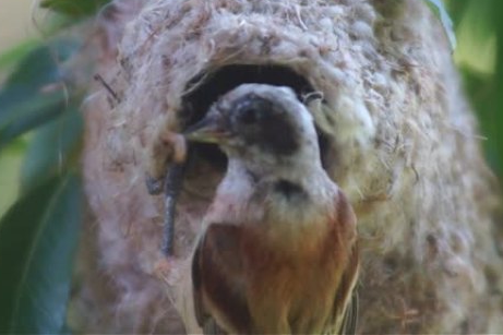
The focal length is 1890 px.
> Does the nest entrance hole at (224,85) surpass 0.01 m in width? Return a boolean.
true
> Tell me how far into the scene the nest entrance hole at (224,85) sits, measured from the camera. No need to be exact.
0.37 m
